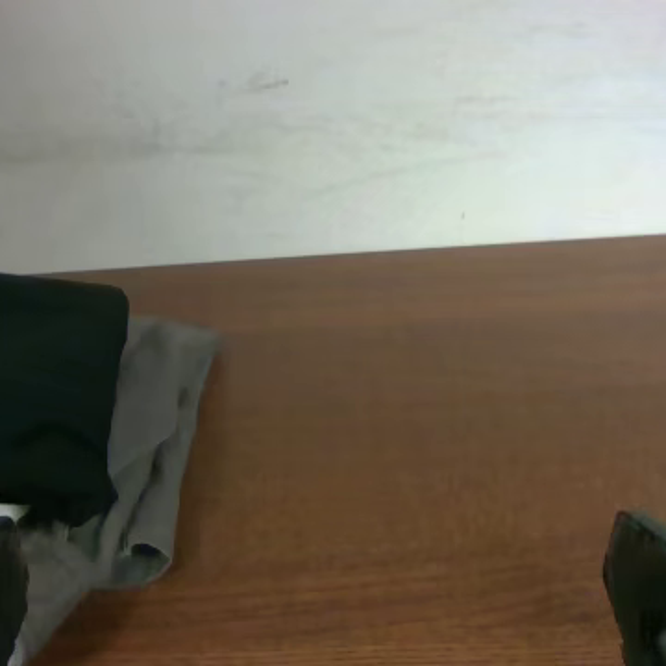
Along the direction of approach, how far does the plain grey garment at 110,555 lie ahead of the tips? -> 0.132 m.
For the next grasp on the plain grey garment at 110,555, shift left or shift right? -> Left.
